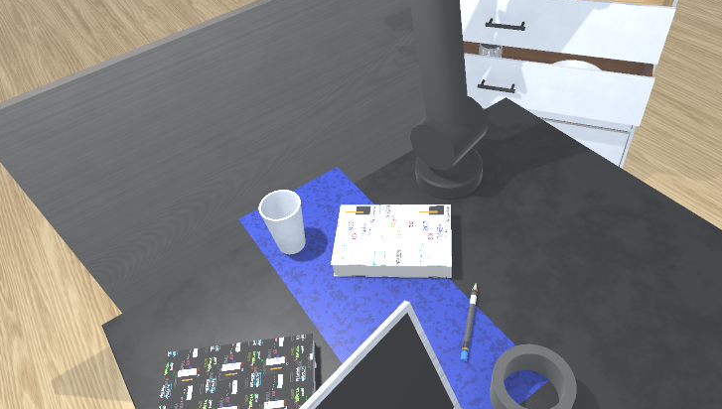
Q: Along the viewing direction, how far away is point x=638, y=12?
[A] 215 cm
[B] 134 cm
A: [B]
Q: How distant is the book @ x=393, y=241 from the cup @ x=285, y=227?
[A] 29 cm
[B] 18 cm
A: [B]
Q: In terms of distance to the camera, which is greater: the book @ x=393, y=241 or point x=426, y=402?
[A] point x=426, y=402
[B] the book @ x=393, y=241
A: [B]
